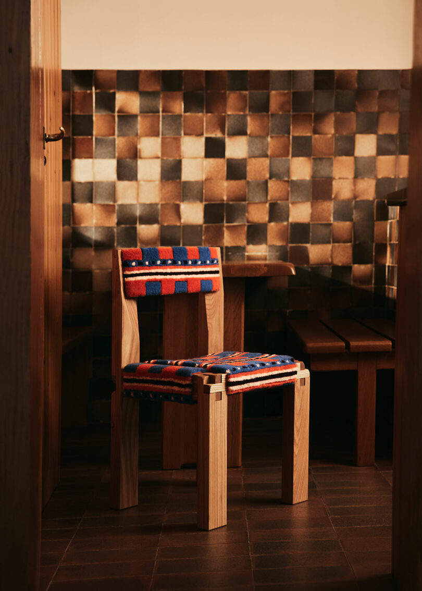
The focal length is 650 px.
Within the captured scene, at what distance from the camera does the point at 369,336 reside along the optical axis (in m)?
2.94

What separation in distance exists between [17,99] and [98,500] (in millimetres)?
1597

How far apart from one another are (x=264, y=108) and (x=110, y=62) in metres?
0.90

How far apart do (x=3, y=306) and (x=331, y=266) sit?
2563 millimetres

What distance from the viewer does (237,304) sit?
2.89 metres

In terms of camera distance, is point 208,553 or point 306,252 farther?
point 306,252

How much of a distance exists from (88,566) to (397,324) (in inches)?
44.5

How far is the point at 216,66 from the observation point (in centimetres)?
360

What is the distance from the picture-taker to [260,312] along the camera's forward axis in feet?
12.2

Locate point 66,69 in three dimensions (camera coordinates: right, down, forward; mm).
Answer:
(-795, -1247, 3561)

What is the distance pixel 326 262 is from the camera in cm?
371

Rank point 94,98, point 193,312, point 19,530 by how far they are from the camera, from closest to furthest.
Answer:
point 19,530 < point 193,312 < point 94,98

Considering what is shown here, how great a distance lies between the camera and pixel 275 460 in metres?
2.95

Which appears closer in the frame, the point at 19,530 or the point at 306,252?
the point at 19,530

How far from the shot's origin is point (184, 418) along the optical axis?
2848 millimetres

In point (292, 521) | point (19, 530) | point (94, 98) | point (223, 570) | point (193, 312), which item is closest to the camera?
point (19, 530)

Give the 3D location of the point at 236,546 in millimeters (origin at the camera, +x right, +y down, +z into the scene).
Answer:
(80, 785, 2014)

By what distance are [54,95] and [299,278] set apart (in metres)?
1.76

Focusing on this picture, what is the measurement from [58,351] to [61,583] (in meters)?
1.04

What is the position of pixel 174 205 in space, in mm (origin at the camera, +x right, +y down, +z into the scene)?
(-204, -510, 3637)

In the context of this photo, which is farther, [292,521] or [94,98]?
[94,98]

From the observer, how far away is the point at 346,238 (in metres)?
3.70

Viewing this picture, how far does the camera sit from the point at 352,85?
3643mm
